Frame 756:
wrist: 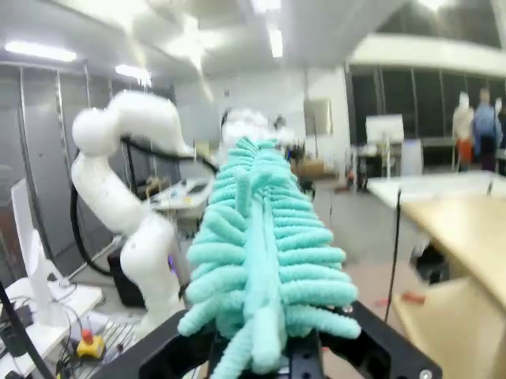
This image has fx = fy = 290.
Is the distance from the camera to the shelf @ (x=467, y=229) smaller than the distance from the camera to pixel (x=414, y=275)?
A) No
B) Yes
B)
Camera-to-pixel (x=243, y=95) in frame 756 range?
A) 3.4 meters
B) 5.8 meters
B)
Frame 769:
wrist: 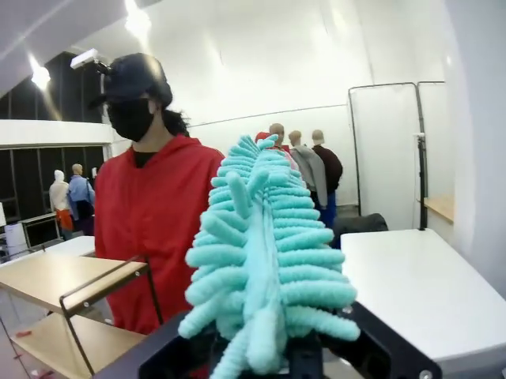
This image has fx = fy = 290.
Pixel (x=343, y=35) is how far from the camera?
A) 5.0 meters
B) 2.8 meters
A)
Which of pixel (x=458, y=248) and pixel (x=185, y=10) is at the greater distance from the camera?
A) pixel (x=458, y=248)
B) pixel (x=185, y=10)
B)
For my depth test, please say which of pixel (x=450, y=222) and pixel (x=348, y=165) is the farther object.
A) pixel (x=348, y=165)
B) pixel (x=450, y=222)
A)
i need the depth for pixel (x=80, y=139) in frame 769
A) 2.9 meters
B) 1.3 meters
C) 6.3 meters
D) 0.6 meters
C)
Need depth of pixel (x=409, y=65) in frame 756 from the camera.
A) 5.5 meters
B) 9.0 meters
A)
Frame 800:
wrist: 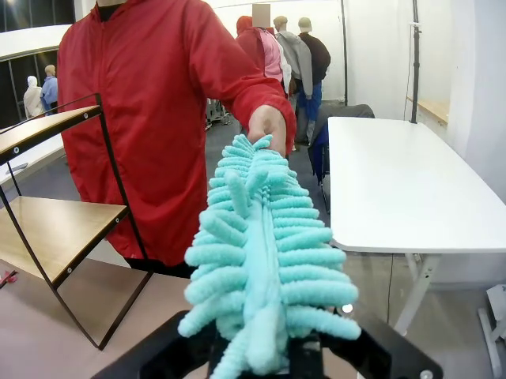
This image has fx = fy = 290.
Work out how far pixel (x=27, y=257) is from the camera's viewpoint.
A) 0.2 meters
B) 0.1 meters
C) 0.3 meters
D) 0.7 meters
C)
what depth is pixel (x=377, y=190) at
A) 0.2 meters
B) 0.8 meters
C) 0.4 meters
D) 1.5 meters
B)
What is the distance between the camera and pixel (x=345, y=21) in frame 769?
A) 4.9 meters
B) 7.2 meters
A)
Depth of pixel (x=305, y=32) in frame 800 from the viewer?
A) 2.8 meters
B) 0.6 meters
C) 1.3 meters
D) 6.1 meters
A)
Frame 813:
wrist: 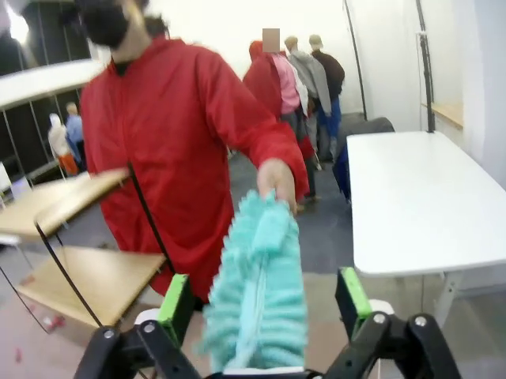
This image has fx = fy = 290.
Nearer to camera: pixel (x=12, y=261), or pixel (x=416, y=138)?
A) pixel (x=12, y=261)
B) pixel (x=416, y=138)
B)
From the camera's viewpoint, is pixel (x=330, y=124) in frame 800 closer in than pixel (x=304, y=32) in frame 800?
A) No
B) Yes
B)
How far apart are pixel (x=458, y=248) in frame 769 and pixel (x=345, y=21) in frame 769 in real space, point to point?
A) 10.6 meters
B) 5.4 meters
B)
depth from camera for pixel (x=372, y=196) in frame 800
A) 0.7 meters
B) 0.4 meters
A)
